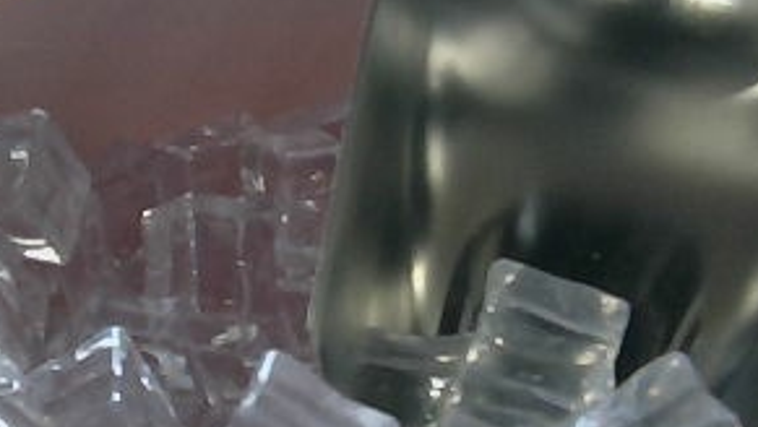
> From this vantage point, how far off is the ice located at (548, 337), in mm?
Around 196 mm
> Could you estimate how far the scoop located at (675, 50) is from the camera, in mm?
Around 203 mm
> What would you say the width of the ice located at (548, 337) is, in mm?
Around 23 mm
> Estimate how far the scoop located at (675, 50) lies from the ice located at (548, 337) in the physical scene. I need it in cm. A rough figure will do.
Around 5 cm
